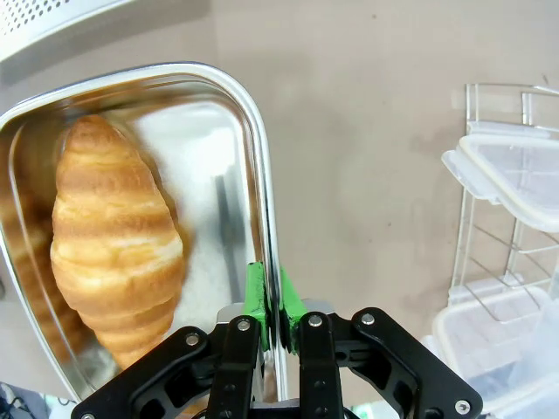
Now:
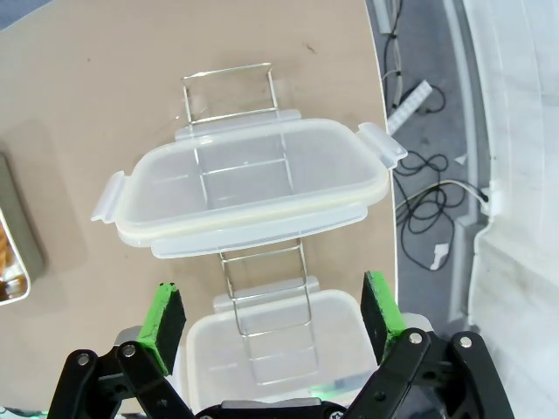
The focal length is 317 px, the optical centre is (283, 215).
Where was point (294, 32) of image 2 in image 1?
[536, 62]
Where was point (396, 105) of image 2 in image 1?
hidden
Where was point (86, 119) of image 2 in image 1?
[362, 82]
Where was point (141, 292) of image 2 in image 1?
[372, 283]
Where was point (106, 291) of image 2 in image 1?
[331, 279]
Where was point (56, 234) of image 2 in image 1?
[286, 208]
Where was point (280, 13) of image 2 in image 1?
[528, 42]
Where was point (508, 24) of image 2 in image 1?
out of view
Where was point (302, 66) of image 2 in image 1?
[540, 93]
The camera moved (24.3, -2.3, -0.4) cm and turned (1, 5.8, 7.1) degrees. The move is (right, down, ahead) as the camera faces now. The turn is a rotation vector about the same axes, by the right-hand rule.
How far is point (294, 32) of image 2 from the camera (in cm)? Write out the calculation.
Same point in image 1: (536, 62)
Lens distortion: too large to triangulate
Estimated depth ≈ 29.7 cm
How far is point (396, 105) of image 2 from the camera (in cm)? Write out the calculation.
Same point in image 1: hidden, so can't triangulate
Estimated depth ≈ 136.5 cm
